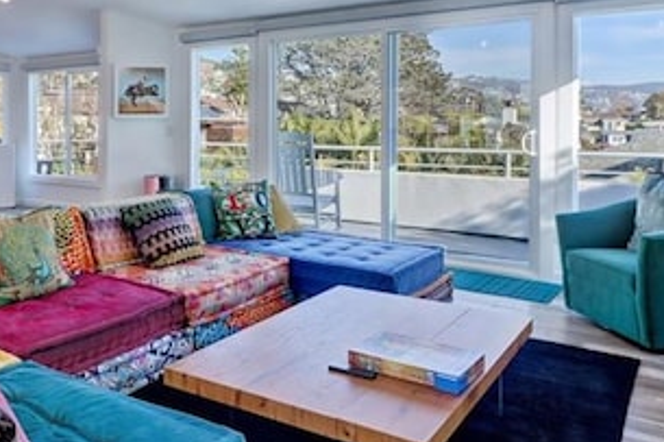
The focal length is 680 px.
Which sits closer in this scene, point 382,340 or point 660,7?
point 382,340

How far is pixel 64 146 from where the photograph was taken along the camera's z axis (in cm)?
855

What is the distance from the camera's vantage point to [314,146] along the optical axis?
259 inches

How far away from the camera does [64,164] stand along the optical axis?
8.55m

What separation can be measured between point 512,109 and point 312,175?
6.19ft

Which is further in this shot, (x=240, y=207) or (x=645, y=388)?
(x=240, y=207)

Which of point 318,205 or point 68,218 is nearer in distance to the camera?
point 68,218

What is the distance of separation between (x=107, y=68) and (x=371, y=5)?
8.78 feet

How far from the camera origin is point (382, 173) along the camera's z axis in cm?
622

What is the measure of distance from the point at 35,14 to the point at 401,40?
12.6 feet

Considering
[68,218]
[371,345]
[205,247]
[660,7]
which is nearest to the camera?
[371,345]

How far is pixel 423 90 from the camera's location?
6042mm

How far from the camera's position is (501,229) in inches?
243

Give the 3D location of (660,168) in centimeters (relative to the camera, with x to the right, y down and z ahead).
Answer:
(227, -41, 542)

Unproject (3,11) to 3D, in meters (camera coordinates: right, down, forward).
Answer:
(-3.56, -2.26, 6.69)

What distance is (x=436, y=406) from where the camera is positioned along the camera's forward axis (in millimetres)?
2237

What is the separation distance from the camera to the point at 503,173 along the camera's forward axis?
5.92 metres

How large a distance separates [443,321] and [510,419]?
484 millimetres

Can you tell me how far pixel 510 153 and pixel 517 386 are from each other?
2720 millimetres

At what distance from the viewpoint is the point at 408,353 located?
251 cm

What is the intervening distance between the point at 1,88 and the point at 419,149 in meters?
5.95

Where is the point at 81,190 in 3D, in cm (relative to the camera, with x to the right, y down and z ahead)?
(-322, -37, 838)

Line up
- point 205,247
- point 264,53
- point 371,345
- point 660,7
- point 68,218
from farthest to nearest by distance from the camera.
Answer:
point 264,53, point 660,7, point 205,247, point 68,218, point 371,345
